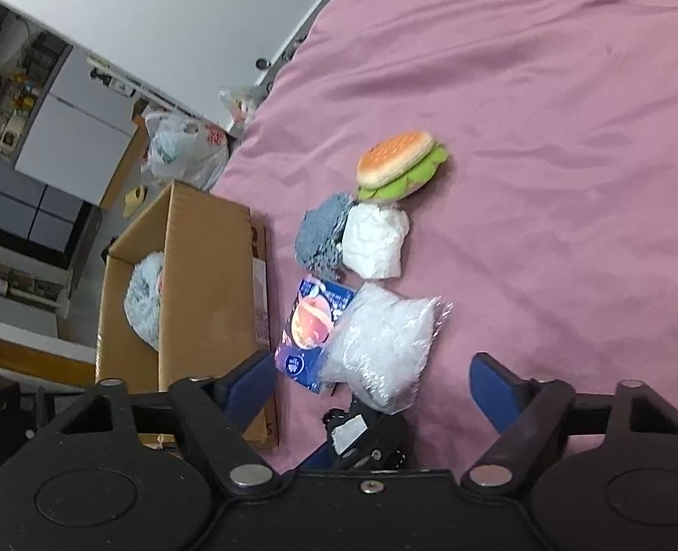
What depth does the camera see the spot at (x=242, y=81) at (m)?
around 1.219m
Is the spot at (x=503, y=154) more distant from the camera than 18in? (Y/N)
N
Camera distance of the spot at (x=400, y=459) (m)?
around 0.195m
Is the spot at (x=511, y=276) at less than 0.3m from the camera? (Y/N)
Y
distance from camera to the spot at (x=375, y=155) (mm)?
around 240mm
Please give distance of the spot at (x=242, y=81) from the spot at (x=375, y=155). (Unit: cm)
around 118.2cm
